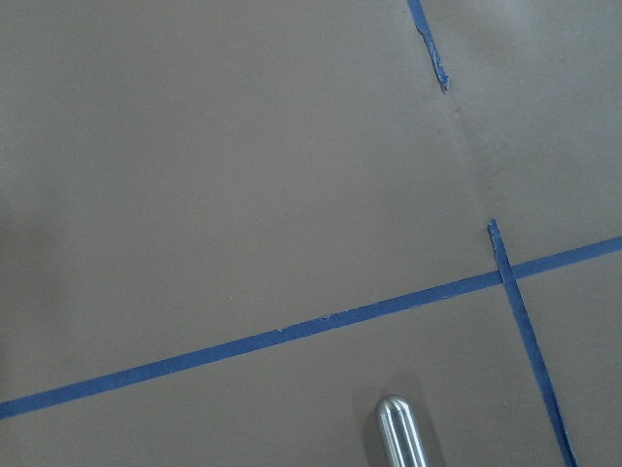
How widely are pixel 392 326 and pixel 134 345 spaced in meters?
0.17

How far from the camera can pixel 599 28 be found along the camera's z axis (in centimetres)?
37.3

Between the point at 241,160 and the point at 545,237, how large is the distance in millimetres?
230

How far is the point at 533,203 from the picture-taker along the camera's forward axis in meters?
0.34

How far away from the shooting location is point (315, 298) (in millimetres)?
313

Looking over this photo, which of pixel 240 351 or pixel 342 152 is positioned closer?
pixel 240 351

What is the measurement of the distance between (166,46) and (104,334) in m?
0.22

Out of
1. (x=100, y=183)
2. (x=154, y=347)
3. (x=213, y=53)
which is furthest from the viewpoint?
(x=213, y=53)

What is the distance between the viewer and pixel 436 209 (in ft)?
1.09

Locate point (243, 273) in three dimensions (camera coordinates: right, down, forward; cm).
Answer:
(-4.7, 2.6, 31.3)

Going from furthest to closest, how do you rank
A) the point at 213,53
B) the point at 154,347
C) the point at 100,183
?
the point at 213,53, the point at 100,183, the point at 154,347

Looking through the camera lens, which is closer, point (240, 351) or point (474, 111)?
point (240, 351)

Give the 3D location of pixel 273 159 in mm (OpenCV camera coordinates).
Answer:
(-28, -57, 332)

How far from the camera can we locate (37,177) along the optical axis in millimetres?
319

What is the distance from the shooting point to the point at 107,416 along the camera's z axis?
28.9 centimetres

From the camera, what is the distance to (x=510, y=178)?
340 millimetres

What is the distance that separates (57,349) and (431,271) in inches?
10.13

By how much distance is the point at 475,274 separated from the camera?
1.060 feet

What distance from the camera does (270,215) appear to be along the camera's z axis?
323 millimetres

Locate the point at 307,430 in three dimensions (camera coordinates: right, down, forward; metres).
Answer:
(-0.003, 0.127, 0.295)

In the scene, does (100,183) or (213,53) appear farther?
(213,53)

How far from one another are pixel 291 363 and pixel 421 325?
9.3cm

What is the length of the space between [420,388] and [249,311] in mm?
127
